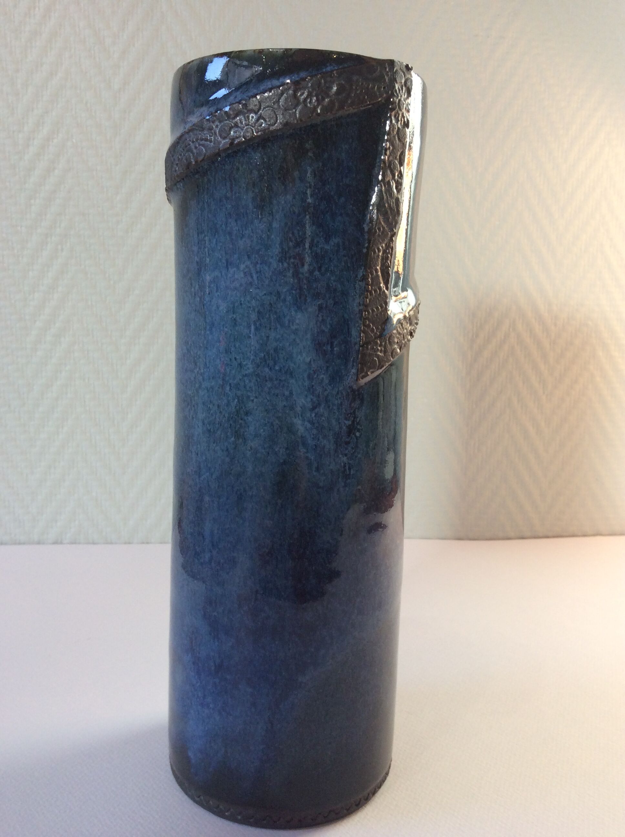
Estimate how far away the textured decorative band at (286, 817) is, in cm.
31.6
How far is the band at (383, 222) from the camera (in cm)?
28.9
